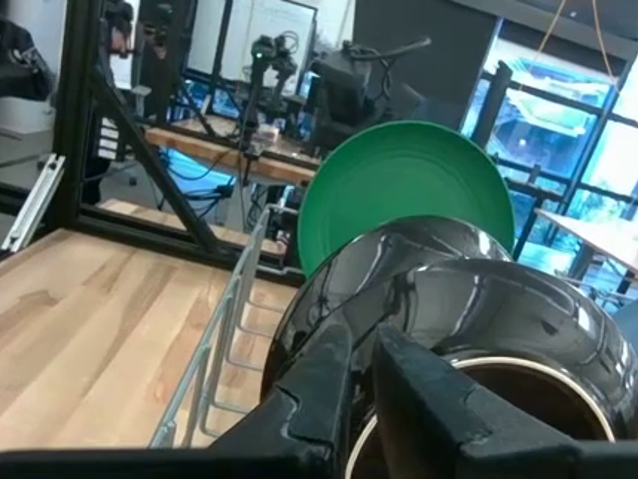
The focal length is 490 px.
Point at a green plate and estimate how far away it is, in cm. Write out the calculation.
Pixel: (409, 170)
Endpoints: (302, 204), (503, 180)
Size in the image = √((503 - 302)² + (204 - 180)²) = 202 px
Actual size ≈ 22.7 cm
Depth = focal length × actual size / size in the image = 490 × 22.7 / 202 = 55.1 cm
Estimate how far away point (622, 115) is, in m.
4.404
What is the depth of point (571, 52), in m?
4.411
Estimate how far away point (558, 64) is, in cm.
445.0
